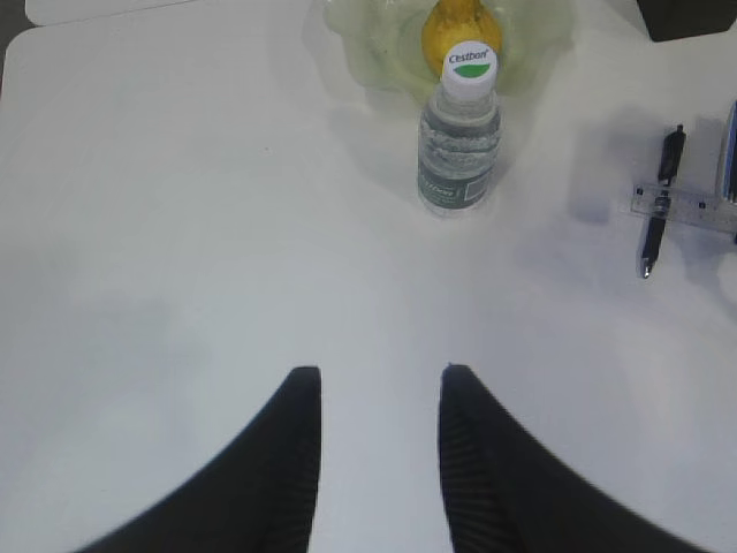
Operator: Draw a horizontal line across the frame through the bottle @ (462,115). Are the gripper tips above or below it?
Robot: below
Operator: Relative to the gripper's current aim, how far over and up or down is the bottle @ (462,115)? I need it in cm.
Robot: right by 5.5 and up by 2.8
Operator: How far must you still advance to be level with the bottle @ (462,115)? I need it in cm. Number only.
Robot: 26.6
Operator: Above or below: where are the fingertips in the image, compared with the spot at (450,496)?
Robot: above
